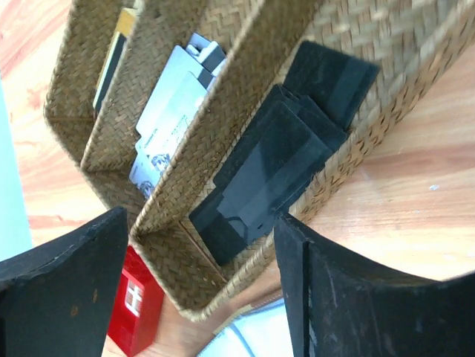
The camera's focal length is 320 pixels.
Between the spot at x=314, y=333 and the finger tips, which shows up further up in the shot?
The finger tips
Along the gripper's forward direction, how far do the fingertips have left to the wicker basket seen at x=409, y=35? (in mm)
92
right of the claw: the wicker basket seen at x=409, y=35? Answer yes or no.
Yes
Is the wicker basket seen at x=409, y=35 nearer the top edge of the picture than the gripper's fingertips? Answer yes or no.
Yes
